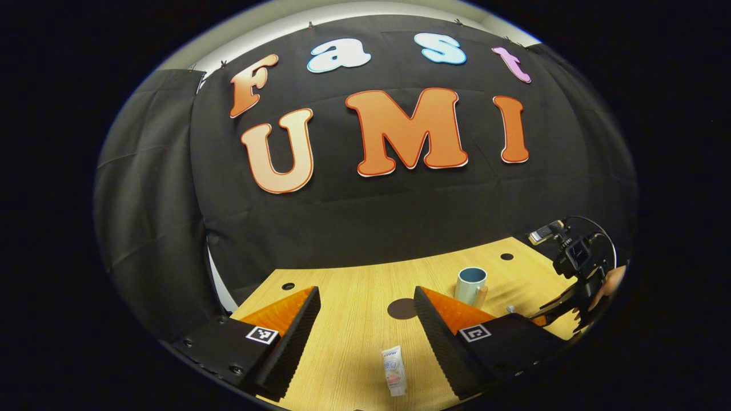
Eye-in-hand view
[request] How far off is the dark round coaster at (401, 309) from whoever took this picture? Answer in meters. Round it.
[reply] 0.41
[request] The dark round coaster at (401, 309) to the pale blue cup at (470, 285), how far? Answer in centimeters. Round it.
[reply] 20
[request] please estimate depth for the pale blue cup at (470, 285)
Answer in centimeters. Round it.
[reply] 34
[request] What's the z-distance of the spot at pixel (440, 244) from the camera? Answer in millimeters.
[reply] 622
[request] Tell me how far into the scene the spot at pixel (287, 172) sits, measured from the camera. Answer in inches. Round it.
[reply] 23
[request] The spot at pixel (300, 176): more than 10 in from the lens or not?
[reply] yes
